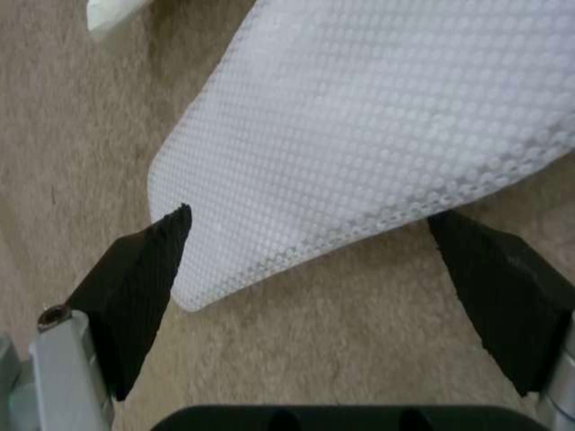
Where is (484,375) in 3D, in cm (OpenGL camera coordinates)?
(7.2, -4.5, -10.8)

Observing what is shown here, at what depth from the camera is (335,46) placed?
0.382ft

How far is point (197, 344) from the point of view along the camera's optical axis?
19.1 cm

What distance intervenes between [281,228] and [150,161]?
0.124m

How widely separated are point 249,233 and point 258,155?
1.17 inches

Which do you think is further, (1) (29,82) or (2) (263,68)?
(1) (29,82)

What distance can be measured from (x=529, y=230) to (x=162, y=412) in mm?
237

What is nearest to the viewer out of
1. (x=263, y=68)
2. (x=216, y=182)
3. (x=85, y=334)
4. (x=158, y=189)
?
(x=85, y=334)

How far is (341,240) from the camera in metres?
0.123

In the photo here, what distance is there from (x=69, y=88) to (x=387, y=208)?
29.6 cm

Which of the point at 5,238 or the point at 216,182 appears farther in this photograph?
the point at 5,238

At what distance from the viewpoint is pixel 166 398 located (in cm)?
21.3

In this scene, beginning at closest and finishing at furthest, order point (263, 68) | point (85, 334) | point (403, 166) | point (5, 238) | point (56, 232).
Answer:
point (85, 334)
point (403, 166)
point (263, 68)
point (56, 232)
point (5, 238)

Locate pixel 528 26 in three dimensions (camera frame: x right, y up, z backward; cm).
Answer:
(7.0, 4.2, -8.6)

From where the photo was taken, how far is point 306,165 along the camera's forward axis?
128mm

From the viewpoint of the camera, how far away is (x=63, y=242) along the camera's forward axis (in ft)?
0.964

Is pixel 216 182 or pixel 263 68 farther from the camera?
pixel 216 182

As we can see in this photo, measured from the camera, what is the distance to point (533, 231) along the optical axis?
10.0 centimetres

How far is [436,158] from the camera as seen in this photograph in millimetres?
102

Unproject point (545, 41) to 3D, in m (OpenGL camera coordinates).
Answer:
(0.074, 0.038, -0.085)

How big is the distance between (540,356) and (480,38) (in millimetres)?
71

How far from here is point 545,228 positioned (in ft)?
0.320
